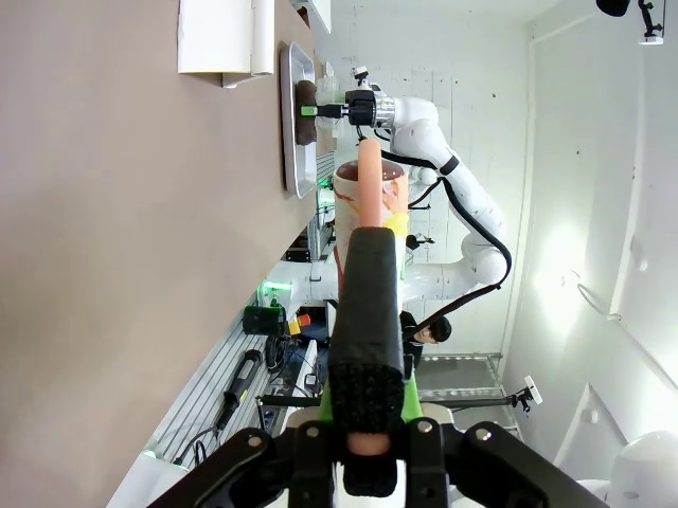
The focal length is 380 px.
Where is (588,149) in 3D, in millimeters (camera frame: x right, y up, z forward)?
(1864, 823, 2379)

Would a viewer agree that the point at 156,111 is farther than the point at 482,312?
No

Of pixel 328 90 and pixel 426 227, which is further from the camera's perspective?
pixel 426 227

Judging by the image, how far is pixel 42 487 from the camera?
166 mm

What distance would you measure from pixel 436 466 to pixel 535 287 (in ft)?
12.632

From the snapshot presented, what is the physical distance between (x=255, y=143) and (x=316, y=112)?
316 mm

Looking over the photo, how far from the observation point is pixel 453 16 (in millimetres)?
3214

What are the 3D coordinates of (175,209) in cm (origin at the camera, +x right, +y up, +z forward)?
(-17.2, 5.3, 37.6)

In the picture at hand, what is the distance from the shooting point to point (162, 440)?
55.2 cm

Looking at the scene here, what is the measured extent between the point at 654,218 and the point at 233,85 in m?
2.250

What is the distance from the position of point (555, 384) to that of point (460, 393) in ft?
4.001

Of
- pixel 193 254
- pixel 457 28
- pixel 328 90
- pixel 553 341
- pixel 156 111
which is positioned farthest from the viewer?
pixel 457 28

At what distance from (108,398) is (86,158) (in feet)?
0.622

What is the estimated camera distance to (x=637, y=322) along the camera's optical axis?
1775 mm

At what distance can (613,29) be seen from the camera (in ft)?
5.749

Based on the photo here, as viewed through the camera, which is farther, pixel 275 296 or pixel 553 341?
pixel 553 341

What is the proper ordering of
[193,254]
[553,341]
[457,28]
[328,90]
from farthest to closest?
[457,28] > [553,341] > [328,90] > [193,254]

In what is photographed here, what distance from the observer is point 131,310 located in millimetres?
302

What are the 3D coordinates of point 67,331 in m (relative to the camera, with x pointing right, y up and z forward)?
(-0.191, -0.051, 0.219)

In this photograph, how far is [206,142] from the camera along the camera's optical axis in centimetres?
44.0

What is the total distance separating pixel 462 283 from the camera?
1035 millimetres

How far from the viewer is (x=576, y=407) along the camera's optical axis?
2367 millimetres

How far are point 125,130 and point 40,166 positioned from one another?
104 millimetres
